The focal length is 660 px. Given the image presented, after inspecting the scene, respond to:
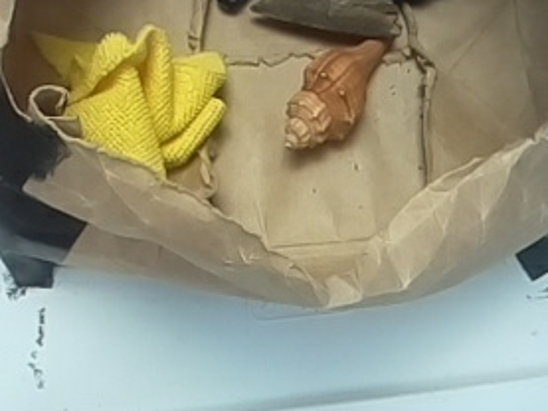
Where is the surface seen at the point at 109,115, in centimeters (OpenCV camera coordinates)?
(-6.4, -3.6, 25.7)

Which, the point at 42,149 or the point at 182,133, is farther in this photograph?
the point at 182,133

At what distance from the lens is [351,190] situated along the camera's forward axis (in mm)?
297

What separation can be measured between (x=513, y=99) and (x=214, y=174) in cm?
14.1

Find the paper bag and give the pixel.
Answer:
[274,246]

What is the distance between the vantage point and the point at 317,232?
29.2 cm

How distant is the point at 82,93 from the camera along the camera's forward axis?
26.5 cm

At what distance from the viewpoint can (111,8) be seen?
0.31 metres

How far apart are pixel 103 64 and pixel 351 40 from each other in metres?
0.12

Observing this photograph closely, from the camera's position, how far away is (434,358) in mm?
287

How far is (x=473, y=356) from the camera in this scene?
0.29m

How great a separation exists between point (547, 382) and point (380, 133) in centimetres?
13.3

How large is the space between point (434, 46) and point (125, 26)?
0.467 feet

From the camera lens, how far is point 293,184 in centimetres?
29.6

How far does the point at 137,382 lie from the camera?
278 mm

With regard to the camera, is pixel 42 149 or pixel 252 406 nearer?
pixel 42 149

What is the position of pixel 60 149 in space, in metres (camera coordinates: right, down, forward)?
(-0.058, -0.016, 0.176)

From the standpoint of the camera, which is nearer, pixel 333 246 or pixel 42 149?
pixel 42 149
